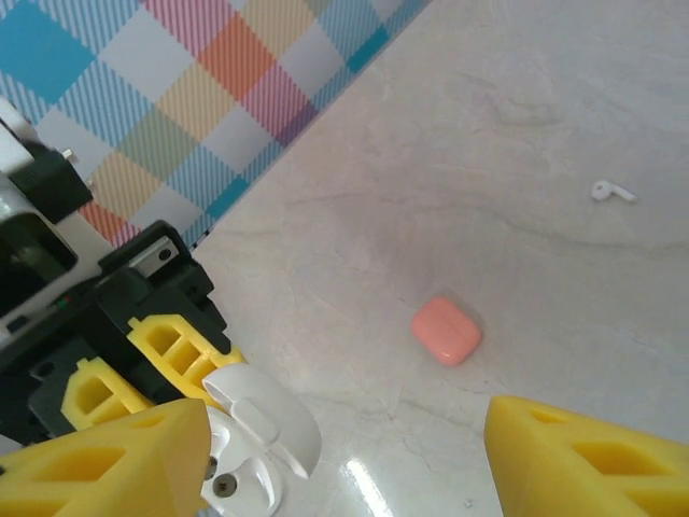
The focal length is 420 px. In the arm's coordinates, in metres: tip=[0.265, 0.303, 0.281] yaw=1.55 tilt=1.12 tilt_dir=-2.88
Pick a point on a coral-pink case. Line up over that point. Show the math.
Coral-pink case: at (446, 330)
Going straight down, the gripper lands at: (542, 498)
Error right in the image ≈ -0.043 m
Error up in the image ≈ 0.126 m
Image right, in the arm's axes = (cos(yaw), sin(yaw)) = (cos(1.55), sin(1.55)) = (0.021, 1.000)
Image up, in the arm's axes = (-sin(yaw), cos(yaw)) = (-1.000, 0.021)
Move = error right × image right + error up × image up = -0.043 × (0.021, 1.000) + 0.126 × (-1.000, 0.021) = (-0.127, -0.040) m
New position = tip + move = (0.265, 0.303) + (-0.127, -0.040) = (0.138, 0.263) m
Distance to move = √((-0.127)² + (-0.040)²) = 0.133 m
Lined up before the move (within 0.02 m)? 0.133 ≥ 0.02, so no
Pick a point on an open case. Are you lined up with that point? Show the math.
Open case: at (259, 442)
Going straight down, the gripper lands at: (542, 498)
Error right in the image ≈ -0.043 m
Error up in the image ≈ 0.002 m
Image right, in the arm's axes = (cos(yaw), sin(yaw)) = (cos(1.55), sin(1.55)) = (0.021, 1.000)
Image up, in the arm's axes = (-sin(yaw), cos(yaw)) = (-1.000, 0.021)
Move = error right × image right + error up × image up = -0.043 × (0.021, 1.000) + 0.002 × (-1.000, 0.021) = (-0.003, -0.043) m
New position = tip + move = (0.265, 0.303) + (-0.003, -0.043) = (0.262, 0.260) m
Distance to move = √((-0.003)² + (-0.043)²) = 0.043 m
Lined up (within 0.02 m)? 0.043 ≥ 0.02, so no
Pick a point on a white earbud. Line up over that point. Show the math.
White earbud: at (610, 192)
Going straight down, the gripper lands at: (542, 498)
Error right in the image ≈ 0.110 m
Error up in the image ≈ 0.218 m
Image right, in the arm's axes = (cos(yaw), sin(yaw)) = (cos(1.55), sin(1.55)) = (0.021, 1.000)
Image up, in the arm's axes = (-sin(yaw), cos(yaw)) = (-1.000, 0.021)
Move = error right × image right + error up × image up = 0.110 × (0.021, 1.000) + 0.218 × (-1.000, 0.021) = (-0.216, 0.115) m
New position = tip + move = (0.265, 0.303) + (-0.216, 0.115) = (0.049, 0.418) m
Distance to move = √((-0.216)² + 0.115²) = 0.245 m
Lined up before the move (within 0.02 m)? 0.245 ≥ 0.02, so no
